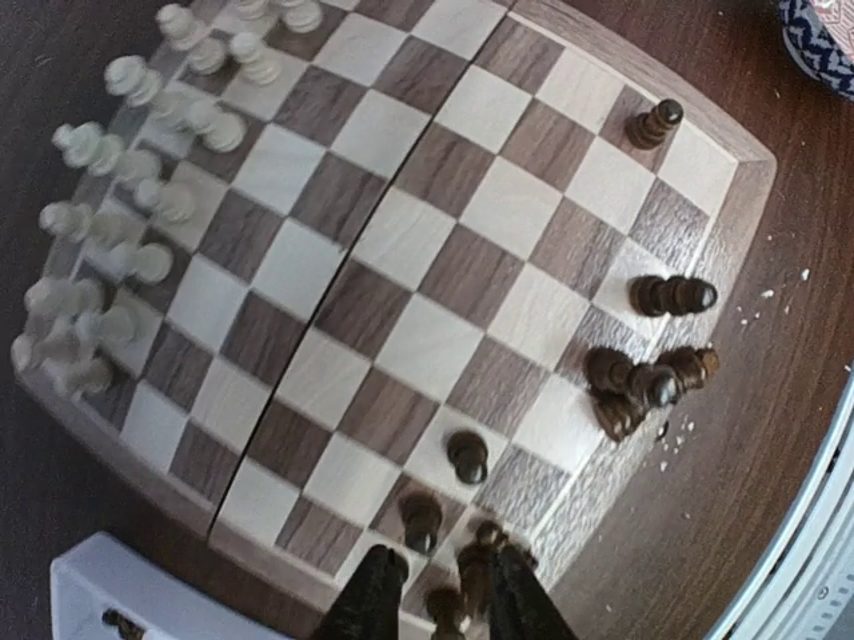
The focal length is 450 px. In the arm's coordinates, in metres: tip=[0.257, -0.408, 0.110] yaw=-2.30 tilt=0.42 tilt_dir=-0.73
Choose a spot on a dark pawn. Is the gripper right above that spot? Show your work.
Dark pawn: at (647, 130)
Spot straight below the gripper: (444, 469)
Offset right in the image ≈ 0.078 m
Offset up in the image ≈ 0.132 m
Image right, in the arm's axes = (cos(yaw), sin(yaw)) = (cos(-2.30), sin(-2.30)) = (-0.666, -0.746)
Image up, in the arm's axes = (-sin(yaw), cos(yaw)) = (0.746, -0.666)
Move = offset right * image right + offset up * image up = 0.078 * (-0.666, -0.746) + 0.132 * (0.746, -0.666) = (0.047, -0.146) m
Target = tip + move = (0.257, -0.408) + (0.047, -0.146) = (0.304, -0.554) m
Length of the move = sqrt(0.047^2 + (-0.146)^2) = 0.153 m
Lined up (within 0.02 m)? 0.153 >= 0.02, so no
